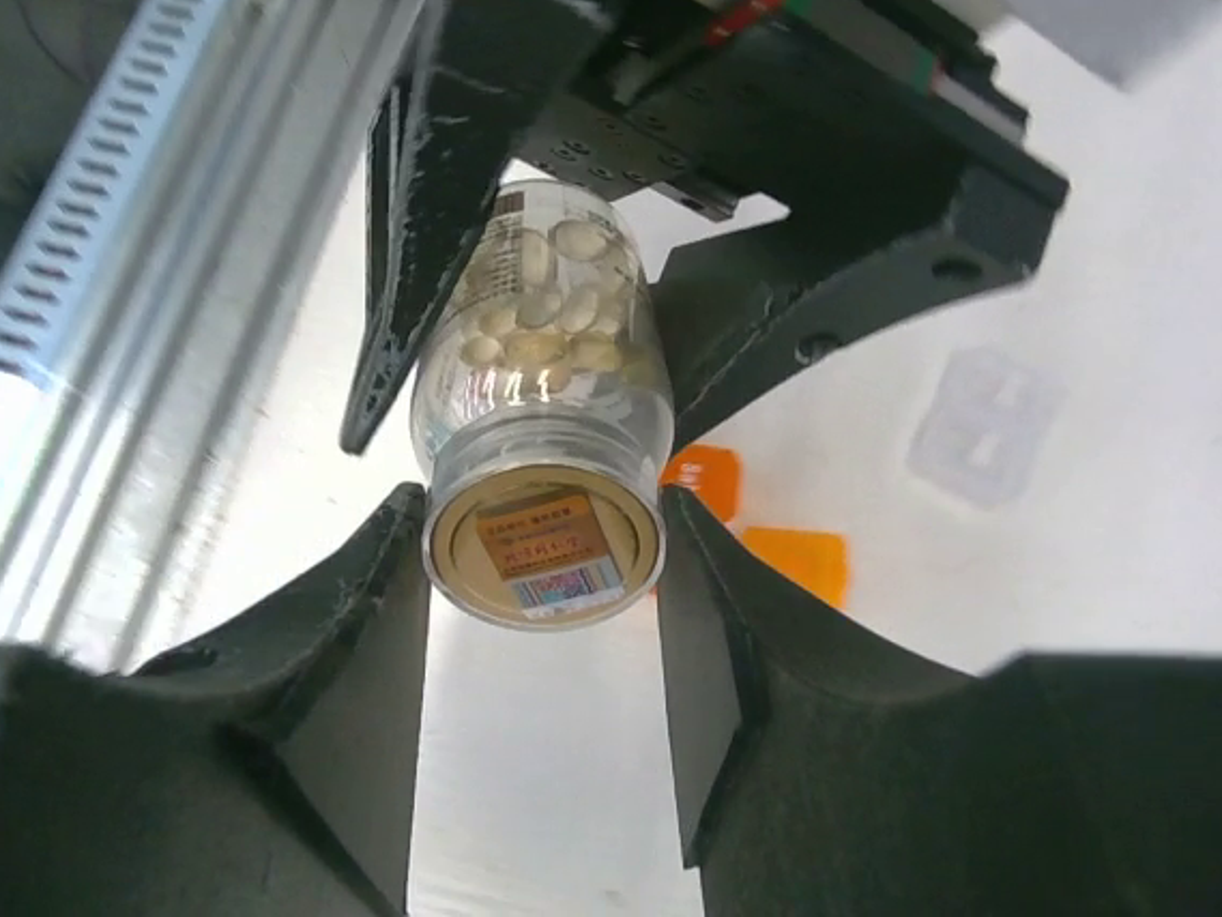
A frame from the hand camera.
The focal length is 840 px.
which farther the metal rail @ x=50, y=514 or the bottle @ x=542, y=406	The metal rail
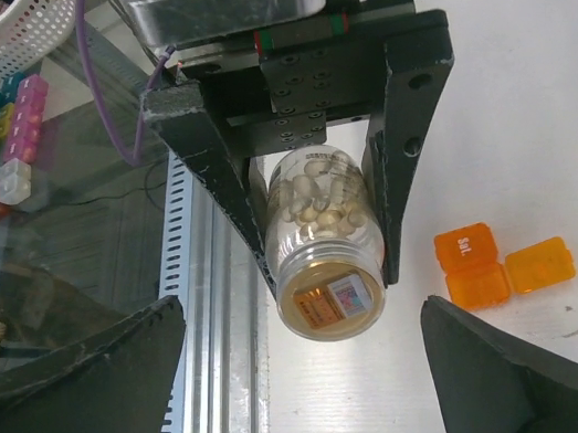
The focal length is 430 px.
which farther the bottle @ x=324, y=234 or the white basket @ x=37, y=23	The white basket
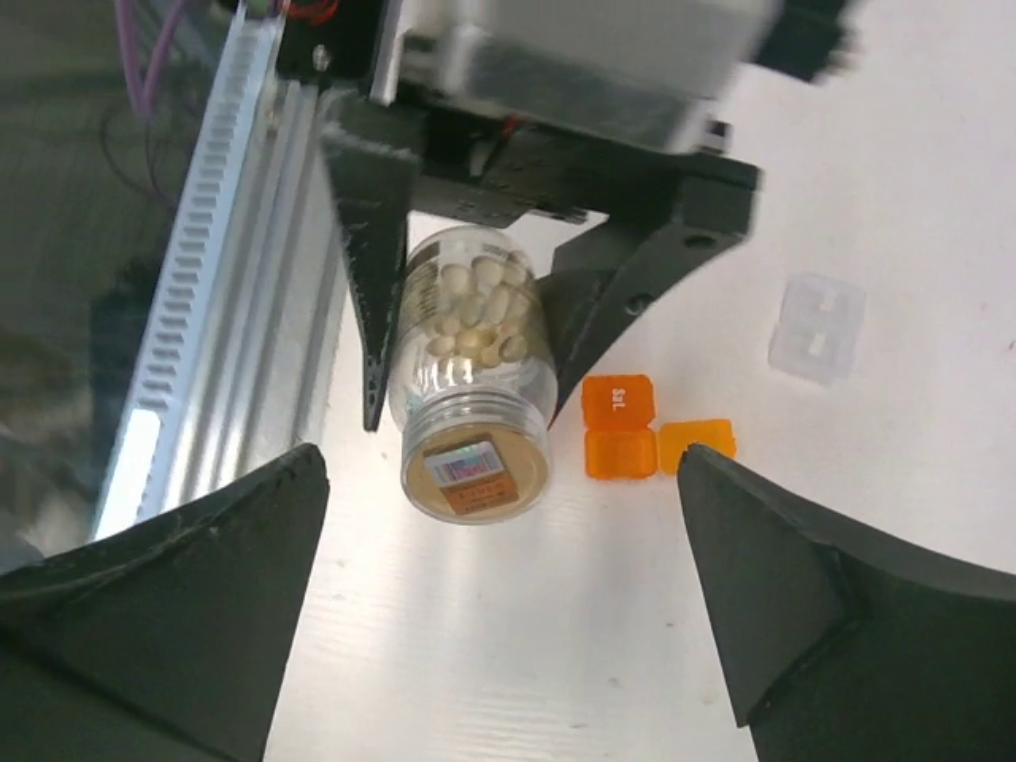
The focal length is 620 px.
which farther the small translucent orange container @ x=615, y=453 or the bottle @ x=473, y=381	The small translucent orange container
